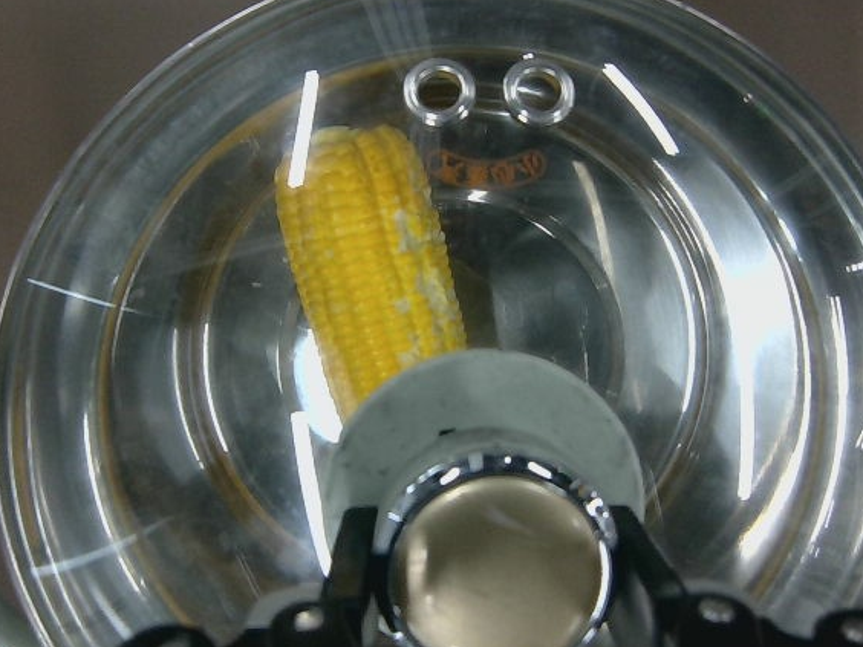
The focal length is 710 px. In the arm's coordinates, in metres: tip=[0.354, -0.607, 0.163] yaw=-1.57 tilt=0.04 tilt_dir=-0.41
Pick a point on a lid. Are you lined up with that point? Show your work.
Lid: at (675, 227)
Going straight down, the gripper lands at: (486, 545)
Error right in the picture ≈ 0.070 m
Error up in the picture ≈ 0.070 m
Picture right, in the arm's axes = (cos(yaw), sin(yaw)) = (cos(-1.57), sin(-1.57)) = (0.001, -1.000)
Picture up, in the arm's axes = (-sin(yaw), cos(yaw)) = (1.000, 0.001)
Move = error right * picture right + error up * picture up = 0.070 * (0.001, -1.000) + 0.070 * (1.000, 0.001) = (0.070, -0.070) m
Goal = tip + move = (0.354, -0.607) + (0.070, -0.070) = (0.424, -0.677) m
Length of the move = sqrt(0.070^2 + (-0.070)^2) = 0.099 m
Lined up (within 0.02 m)? 0.099 >= 0.02, so no
